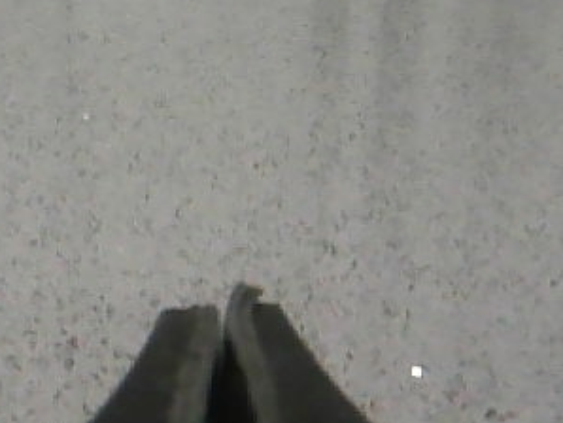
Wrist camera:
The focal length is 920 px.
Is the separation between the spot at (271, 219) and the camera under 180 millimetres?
No.

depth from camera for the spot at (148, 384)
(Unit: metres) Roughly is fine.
0.10 metres.

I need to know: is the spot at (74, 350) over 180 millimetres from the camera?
Yes.

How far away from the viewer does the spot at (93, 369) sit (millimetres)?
245 millimetres.

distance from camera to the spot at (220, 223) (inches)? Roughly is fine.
12 inches.

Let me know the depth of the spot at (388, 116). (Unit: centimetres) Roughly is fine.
38 centimetres.

